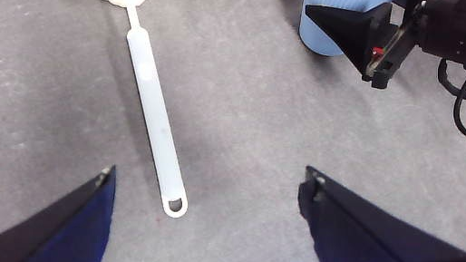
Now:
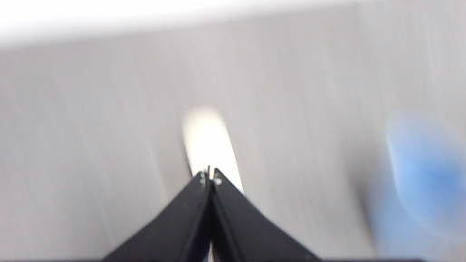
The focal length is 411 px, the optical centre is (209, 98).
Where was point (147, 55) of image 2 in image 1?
out of view
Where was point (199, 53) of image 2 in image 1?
out of view
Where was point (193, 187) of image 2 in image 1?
on the gripper
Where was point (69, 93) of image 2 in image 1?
out of view
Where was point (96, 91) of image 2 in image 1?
out of view
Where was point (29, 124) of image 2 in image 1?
out of view
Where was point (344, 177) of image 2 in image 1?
out of view
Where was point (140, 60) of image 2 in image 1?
out of view
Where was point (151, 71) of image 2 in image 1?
out of view
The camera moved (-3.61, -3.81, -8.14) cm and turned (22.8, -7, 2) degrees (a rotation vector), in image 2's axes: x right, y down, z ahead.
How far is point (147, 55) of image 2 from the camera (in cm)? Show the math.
Same point in image 1: out of view, so can't triangulate
Estimated depth ~ 67.2 cm
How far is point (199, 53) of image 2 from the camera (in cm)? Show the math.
Same point in image 1: out of view, so can't triangulate
Estimated depth ~ 68.5 cm
